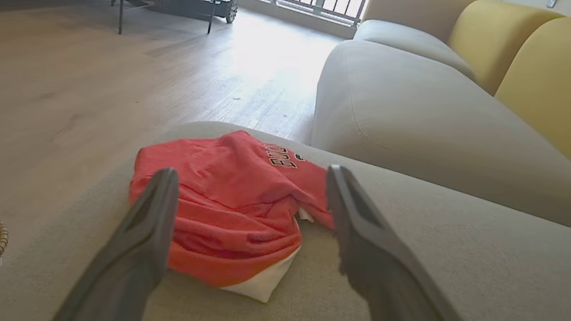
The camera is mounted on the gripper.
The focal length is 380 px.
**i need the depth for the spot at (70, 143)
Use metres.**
Somewhere near 0.970 m.

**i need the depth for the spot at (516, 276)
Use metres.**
Somewhere near 0.386 m.

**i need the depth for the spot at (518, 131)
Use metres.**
Somewhere near 0.977 m.

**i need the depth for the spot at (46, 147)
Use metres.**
Somewhere near 0.930 m.

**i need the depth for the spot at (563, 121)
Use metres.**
Somewhere near 1.109 m.

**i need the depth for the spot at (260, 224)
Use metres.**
Somewhere near 0.307 m.

